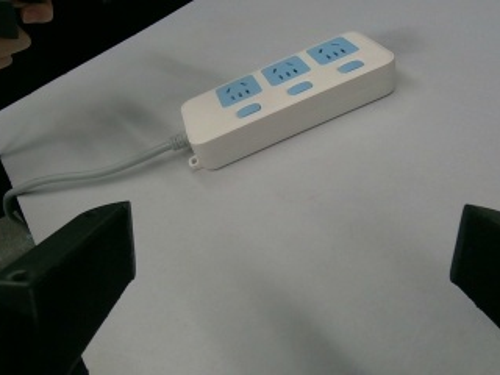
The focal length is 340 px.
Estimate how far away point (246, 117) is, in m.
0.251
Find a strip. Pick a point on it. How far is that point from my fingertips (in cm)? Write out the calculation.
Where the fingertips would meet: pixel (284, 207), depth ≈ 11.2 cm
Strip: pixel (289, 97), depth ≈ 25.1 cm
Forward = object depth − fingertip depth = 25.1 − 11.2 = 13.9 cm
Right of the fingertips ≈ 1.5 cm
Down from the fingertips ≈ -7.3 cm
Straight-line distance = √(forward² + right² + down²) = √(13.9² + 1.5² + (-7.3)²) = 15.8 cm
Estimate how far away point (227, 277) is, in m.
0.201
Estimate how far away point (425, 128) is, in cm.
23.0
